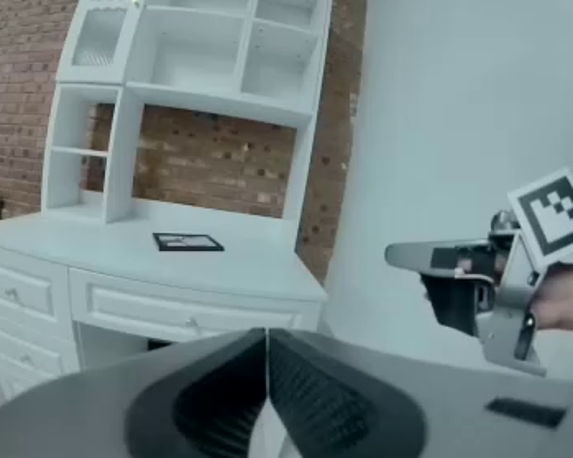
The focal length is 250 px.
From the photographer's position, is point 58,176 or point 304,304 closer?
point 304,304

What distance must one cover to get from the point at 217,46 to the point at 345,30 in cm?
70.7

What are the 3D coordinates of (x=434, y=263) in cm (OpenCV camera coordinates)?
(13.6, 3.3, 21.3)

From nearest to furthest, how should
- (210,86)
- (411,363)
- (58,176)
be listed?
(411,363) → (58,176) → (210,86)

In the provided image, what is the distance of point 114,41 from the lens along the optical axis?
2.084 feet

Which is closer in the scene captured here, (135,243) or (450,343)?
(450,343)

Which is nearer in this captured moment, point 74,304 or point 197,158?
point 74,304

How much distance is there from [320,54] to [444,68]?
438mm

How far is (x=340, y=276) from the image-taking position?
1208 mm

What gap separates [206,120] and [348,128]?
721mm

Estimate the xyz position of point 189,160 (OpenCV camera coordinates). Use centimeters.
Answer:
(-45.4, -32.2, 107.9)

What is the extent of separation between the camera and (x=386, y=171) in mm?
936

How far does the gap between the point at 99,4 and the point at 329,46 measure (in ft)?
3.55

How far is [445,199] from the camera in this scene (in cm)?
64.3

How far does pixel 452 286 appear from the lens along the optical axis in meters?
0.23

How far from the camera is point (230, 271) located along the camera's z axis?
62.1 centimetres

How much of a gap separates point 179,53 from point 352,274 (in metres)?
1.28

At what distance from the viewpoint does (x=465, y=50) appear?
541 mm

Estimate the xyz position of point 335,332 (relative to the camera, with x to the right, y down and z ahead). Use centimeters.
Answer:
(24.1, 50.3, 116.1)

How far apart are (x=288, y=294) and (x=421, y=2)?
3.825 feet

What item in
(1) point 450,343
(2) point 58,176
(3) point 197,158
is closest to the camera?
(1) point 450,343

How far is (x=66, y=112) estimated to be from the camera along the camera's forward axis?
2.277 feet

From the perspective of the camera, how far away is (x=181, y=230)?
90.5cm
